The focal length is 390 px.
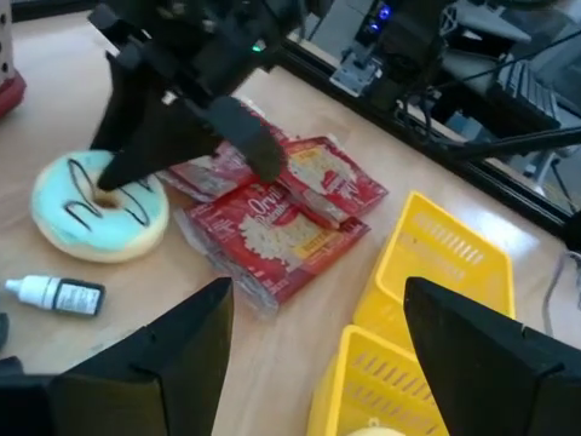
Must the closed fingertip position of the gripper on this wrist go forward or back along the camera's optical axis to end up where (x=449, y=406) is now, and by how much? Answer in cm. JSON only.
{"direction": "back", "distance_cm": 2.5}

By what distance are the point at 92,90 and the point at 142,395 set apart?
1.242 feet

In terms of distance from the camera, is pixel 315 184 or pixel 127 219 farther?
pixel 315 184

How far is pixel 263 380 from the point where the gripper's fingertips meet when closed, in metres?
0.157

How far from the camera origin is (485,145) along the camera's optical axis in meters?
0.575

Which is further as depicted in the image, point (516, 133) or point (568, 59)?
point (568, 59)

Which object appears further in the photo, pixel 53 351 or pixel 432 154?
pixel 432 154

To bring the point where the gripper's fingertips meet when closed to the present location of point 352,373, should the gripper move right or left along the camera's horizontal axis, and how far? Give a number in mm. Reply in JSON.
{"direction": "right", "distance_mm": 31}

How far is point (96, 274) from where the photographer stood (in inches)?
9.49

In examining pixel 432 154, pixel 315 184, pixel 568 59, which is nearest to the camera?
pixel 315 184

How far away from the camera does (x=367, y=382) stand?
0.247m

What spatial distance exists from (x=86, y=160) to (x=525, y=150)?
557 mm

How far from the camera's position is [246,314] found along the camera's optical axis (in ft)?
0.887

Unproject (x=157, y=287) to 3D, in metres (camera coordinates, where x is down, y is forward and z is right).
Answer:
(0.046, 0.254, -0.087)

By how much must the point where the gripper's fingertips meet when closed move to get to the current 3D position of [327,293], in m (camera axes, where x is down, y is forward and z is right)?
(0.041, 0.207, 0.022)

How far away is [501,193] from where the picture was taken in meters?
0.599

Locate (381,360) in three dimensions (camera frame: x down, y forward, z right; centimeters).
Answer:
(8.6, 23.8, 5.5)

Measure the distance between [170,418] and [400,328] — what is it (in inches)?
9.46

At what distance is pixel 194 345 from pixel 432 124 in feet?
2.151

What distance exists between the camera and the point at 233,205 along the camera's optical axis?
0.316m

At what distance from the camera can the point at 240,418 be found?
221 mm

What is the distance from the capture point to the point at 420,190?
516 mm

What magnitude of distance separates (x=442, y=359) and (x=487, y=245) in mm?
323

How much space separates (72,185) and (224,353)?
20.4 cm

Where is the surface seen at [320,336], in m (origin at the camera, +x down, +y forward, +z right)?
(0.086, 0.285, 0.021)

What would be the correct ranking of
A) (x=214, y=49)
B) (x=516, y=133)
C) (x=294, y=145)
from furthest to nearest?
1. (x=516, y=133)
2. (x=294, y=145)
3. (x=214, y=49)

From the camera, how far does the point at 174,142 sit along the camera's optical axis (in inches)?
9.71
